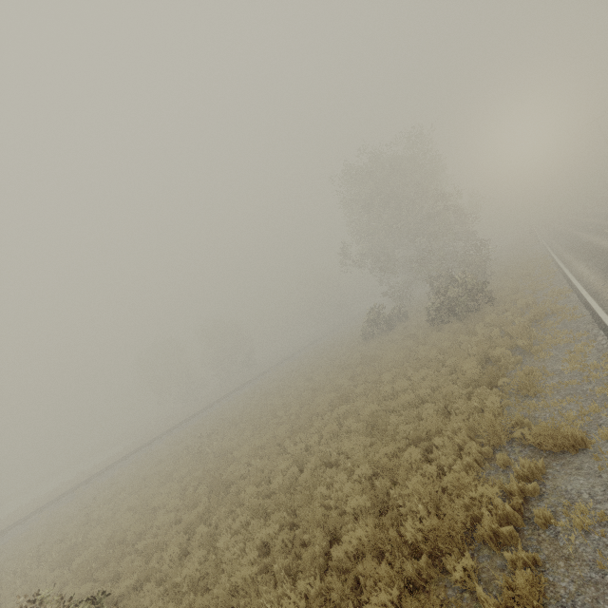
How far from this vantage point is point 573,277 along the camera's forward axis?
656 inches

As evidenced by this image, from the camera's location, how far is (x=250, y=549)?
763cm

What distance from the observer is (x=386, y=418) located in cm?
1066

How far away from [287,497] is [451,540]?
511 centimetres

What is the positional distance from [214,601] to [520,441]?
7557 mm

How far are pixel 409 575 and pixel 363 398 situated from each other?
30.9 ft

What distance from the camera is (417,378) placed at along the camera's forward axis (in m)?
13.6

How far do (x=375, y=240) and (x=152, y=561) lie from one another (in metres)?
31.6

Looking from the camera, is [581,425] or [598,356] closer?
[581,425]

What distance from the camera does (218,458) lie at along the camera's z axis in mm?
16812

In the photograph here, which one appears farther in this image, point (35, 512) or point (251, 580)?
point (35, 512)

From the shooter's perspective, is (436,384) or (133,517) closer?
(436,384)

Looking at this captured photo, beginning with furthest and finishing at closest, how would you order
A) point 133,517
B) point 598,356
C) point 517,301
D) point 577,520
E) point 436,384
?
point 517,301, point 133,517, point 436,384, point 598,356, point 577,520

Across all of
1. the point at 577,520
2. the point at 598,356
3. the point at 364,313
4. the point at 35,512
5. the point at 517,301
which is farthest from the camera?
the point at 364,313

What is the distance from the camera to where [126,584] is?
332 inches

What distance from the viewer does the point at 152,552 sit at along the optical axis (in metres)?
9.96

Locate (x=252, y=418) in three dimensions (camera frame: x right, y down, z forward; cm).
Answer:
(-348, 769, 2042)

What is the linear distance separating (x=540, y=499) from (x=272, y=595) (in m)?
5.33

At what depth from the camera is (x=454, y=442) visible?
7.76 meters

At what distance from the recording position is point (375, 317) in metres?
27.9

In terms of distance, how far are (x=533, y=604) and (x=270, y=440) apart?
38.4 ft
